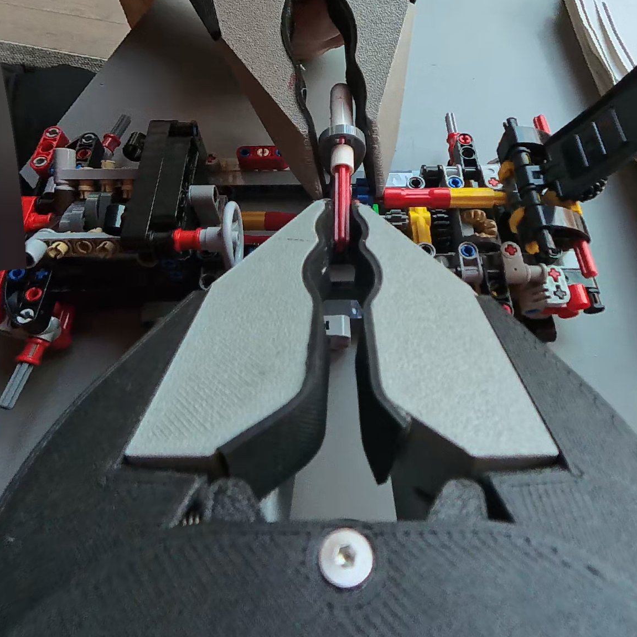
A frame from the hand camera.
Is distance camera to the spot at [387, 516] smaller than 20 cm? Yes or no?
Yes

I want to know how far the thin red axle seen at [341, 209] is from the camera. Measure in centimeters. Number only.
13

Hey, which is nearer the camera, the spot at [609, 235] or the spot at [512, 447]?
spot at [512, 447]

Please compute the straight-line distance between the thin red axle seen at [341, 209] and the spot at [609, 235]. Measure in centimeters. Number only.
14

Let me know the depth of the spot at [633, 358]. Measure in centimeters. Number only.
17

Depth to the spot at [37, 179], please. Measure in centimeters. Number only.
18

